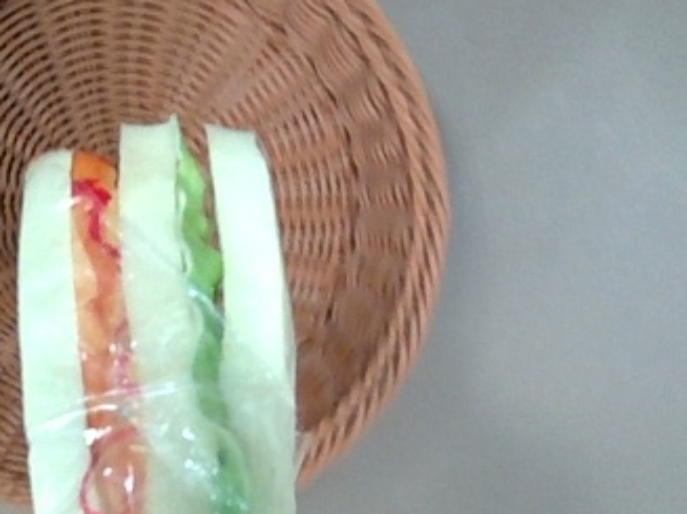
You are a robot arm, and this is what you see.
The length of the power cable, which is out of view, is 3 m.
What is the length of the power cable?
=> The power cable is 3 m long.
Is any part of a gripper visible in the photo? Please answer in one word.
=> No
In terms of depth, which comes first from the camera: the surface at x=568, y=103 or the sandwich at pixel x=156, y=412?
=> sandwich at pixel x=156, y=412
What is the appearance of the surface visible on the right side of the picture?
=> A plain grey surface
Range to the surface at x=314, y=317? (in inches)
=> 15
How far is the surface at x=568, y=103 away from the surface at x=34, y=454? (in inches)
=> 12
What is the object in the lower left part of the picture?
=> It is a sandwich in clear plastic wrapping.
